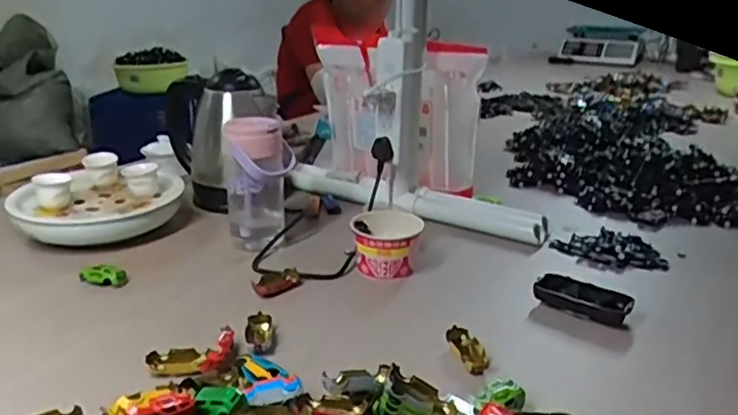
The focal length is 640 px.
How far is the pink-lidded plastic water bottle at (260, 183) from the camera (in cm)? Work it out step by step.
Opposite edges: (254, 116), (260, 250)
Physical span ≈ 19.1 cm
Span in pixels = sqrt((260 - 254)^2 + (250 - 116)^2) = 134 px
Distance from the camera = focal length * physical span / span in pixels = 640 * 19.1 / 134 = 91.2 cm
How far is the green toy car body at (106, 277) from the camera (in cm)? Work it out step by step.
Opposite edges: (78, 274), (128, 278)
Physical span ≈ 6.5 cm
Span in pixels = sqrt((128 - 78)^2 + (278 - 274)^2) = 50 px
Distance from the camera = focal length * physical span / span in pixels = 640 * 6.5 / 50 = 83.2 cm
